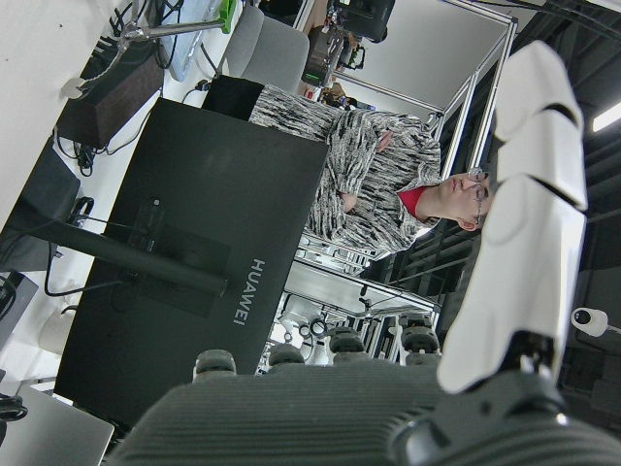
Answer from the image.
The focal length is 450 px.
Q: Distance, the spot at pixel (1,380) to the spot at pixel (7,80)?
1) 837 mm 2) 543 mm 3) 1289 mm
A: 2
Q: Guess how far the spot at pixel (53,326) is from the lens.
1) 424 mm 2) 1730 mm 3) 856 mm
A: 3
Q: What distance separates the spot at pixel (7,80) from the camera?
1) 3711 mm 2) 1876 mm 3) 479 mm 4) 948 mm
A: 3
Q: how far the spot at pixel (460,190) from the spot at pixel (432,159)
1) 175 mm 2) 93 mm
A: 1
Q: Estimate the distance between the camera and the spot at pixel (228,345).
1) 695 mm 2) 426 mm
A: 1
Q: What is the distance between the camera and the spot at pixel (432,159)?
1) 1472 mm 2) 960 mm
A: 1
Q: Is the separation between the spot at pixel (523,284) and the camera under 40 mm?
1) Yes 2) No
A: 2
